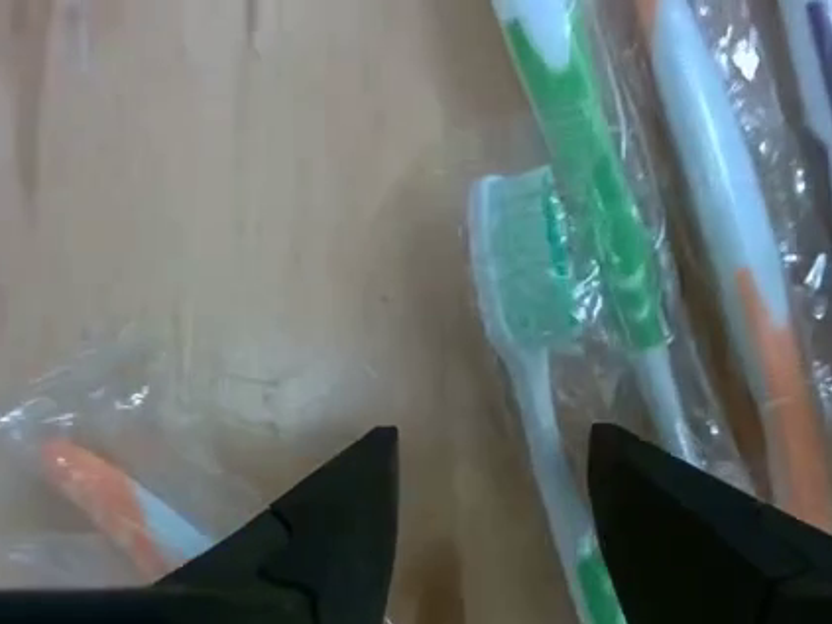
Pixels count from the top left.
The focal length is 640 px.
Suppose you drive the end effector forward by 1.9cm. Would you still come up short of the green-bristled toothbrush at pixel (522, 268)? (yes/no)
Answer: No
